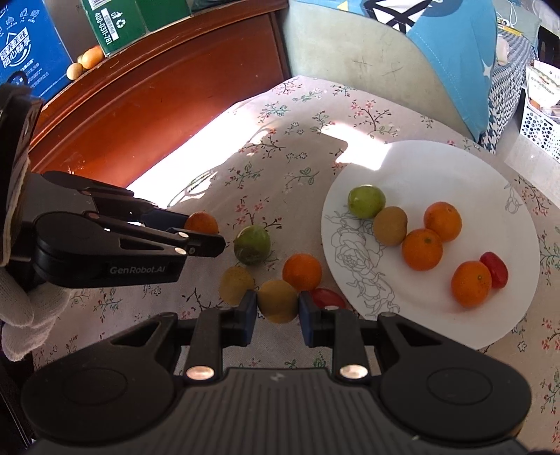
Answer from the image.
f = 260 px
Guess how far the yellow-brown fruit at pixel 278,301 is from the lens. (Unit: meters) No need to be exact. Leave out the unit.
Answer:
0.14
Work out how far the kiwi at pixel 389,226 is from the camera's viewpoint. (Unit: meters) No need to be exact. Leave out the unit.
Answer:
0.18
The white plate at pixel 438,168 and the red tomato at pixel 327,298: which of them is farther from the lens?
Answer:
white plate
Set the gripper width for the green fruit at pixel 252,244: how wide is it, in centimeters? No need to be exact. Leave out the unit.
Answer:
3
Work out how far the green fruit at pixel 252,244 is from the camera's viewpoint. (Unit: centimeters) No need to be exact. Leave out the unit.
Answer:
20
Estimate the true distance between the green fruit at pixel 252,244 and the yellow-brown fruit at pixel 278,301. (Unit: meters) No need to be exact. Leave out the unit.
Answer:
0.07
